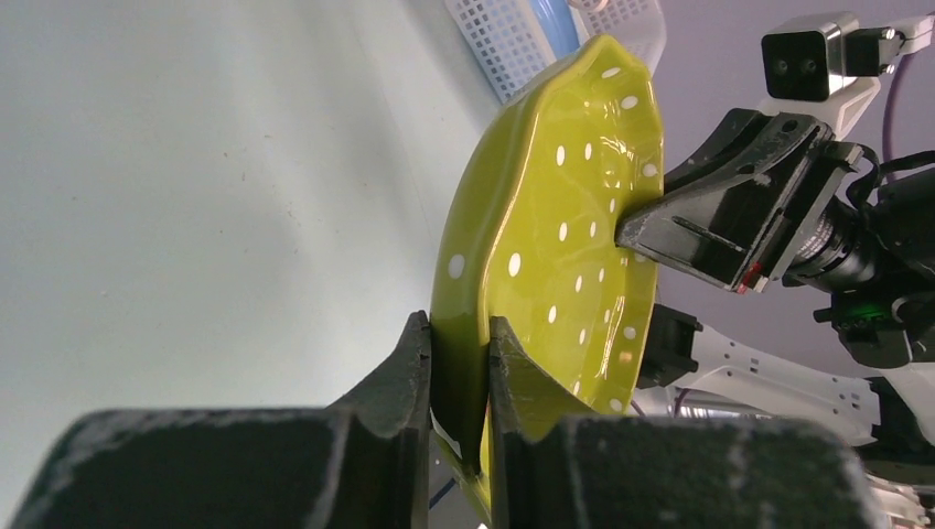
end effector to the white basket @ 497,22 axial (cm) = 39.4
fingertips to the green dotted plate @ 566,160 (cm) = 8.2
